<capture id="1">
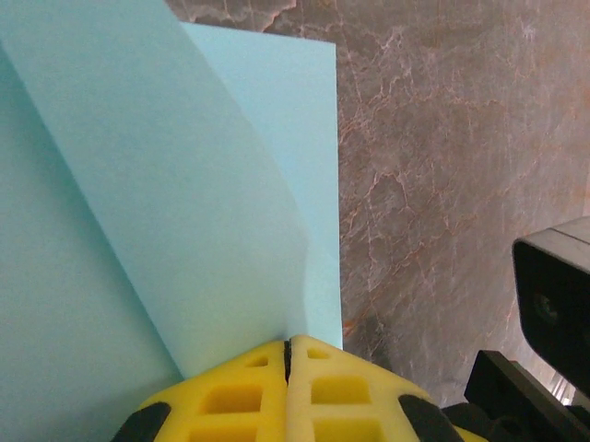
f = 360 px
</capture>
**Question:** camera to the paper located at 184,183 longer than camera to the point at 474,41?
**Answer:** no

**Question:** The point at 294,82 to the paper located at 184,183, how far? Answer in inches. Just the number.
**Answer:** 1.5

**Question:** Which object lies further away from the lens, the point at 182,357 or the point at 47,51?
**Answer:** point at 182,357

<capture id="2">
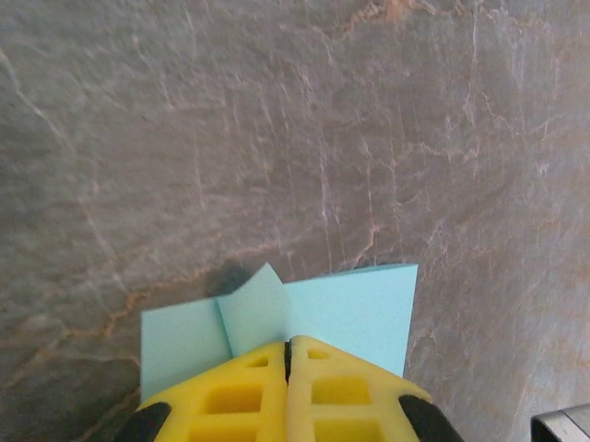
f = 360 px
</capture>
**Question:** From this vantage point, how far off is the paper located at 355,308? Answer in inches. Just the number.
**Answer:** 4.5

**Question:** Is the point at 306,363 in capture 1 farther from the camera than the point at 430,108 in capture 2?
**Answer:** no

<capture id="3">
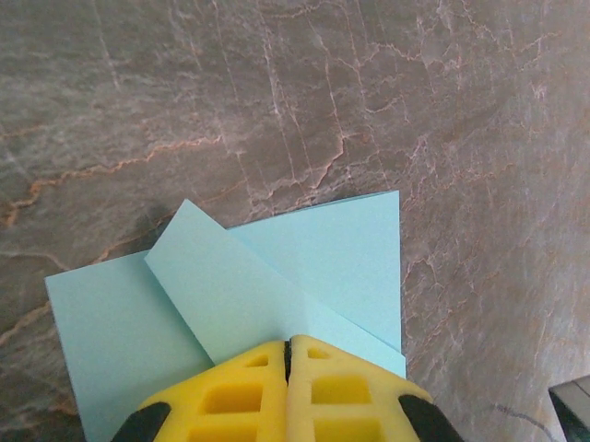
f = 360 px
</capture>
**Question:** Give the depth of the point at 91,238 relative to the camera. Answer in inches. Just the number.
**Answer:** 2.5

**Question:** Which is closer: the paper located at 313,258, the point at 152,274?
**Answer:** point at 152,274

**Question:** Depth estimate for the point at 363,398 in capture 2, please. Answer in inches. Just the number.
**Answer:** 2.8

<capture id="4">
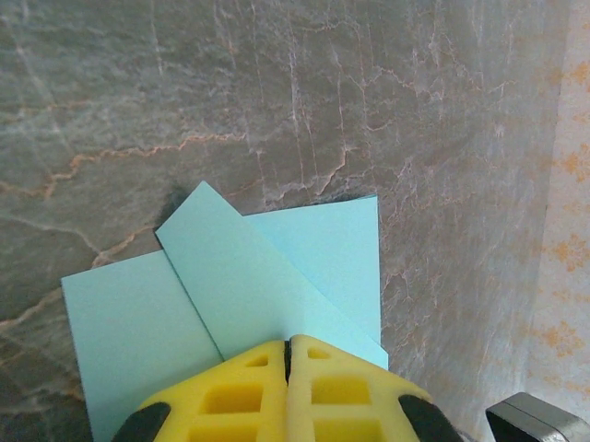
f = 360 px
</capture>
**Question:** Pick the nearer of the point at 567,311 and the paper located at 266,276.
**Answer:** paper located at 266,276

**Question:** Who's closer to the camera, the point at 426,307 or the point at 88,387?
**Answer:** point at 88,387

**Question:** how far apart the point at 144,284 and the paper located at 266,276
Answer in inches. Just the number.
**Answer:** 1.1

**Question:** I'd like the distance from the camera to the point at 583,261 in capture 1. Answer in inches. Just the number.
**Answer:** 3.5

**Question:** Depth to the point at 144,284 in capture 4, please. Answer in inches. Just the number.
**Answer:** 2.6

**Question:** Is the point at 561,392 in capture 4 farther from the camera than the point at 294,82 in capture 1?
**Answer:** yes

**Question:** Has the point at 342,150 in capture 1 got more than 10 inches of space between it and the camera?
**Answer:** no

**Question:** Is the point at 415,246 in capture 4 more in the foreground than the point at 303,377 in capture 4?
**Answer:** no

